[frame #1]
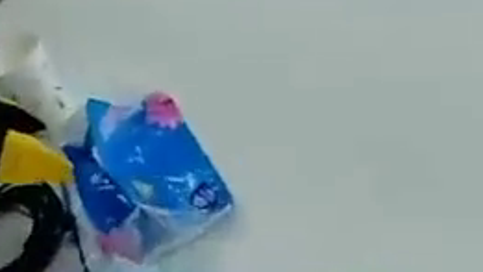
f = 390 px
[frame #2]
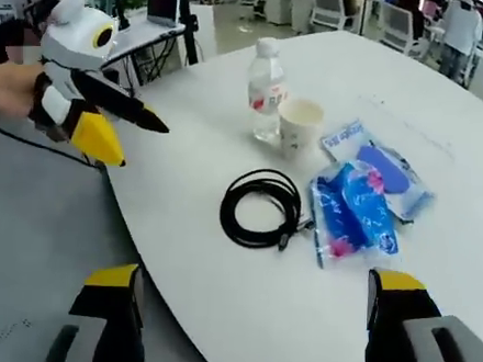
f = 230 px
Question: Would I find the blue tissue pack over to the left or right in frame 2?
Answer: Right.

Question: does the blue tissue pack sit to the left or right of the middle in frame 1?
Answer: Left.

